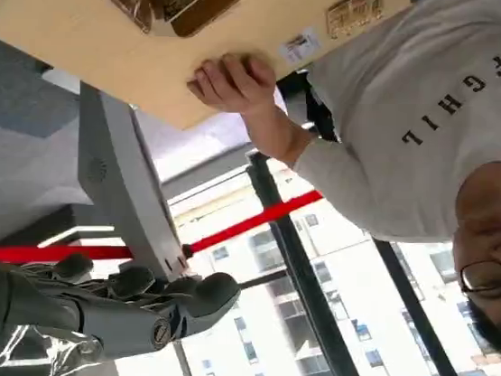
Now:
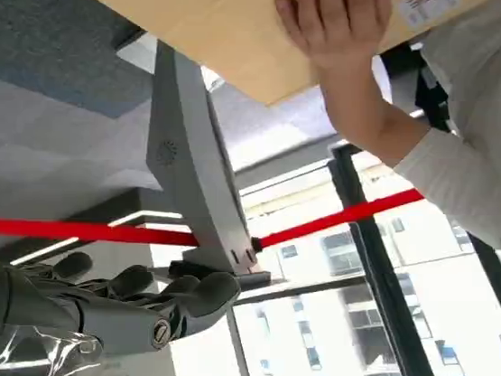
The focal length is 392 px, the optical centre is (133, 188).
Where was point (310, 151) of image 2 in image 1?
[230, 159]
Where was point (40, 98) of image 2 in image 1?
out of view
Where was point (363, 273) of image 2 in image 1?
[284, 267]
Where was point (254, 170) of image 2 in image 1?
[179, 180]
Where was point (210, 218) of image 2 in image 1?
[142, 228]
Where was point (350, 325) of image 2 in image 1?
[280, 316]
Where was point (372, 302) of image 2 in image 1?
[295, 292]
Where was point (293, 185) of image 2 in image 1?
[219, 191]
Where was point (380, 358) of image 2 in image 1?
[306, 343]
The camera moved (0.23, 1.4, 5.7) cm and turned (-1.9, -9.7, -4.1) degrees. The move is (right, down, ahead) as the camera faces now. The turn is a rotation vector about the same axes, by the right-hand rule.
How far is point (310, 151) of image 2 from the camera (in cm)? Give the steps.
Same point in image 1: (230, 159)
Lens distortion: small
Without the rotation = (230, 159) rotated by (1.9, 9.7, 4.1) degrees = (307, 154)
Disparity in x = 307 - 310 = -3 px, too small to triangulate
Depth: about 337.4 cm
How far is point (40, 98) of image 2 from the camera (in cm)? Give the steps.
Same point in image 1: out of view, so can't triangulate
Depth: about 188.6 cm
